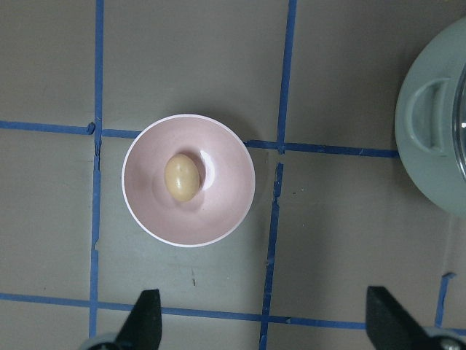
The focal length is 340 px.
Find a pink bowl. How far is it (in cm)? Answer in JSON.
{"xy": [199, 222], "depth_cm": 42.4}
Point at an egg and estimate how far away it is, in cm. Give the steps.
Position in the image: (182, 173)
Opposite edges: (182, 154), (182, 201)
Apparent size = 201 - 154 = 47 px
True size: about 5.7 cm
Depth = focal length * true size / apparent size = 340 * 5.7 / 47 = 41.2 cm
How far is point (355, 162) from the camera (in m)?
0.44
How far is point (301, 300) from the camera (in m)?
0.46
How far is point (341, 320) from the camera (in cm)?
46.5
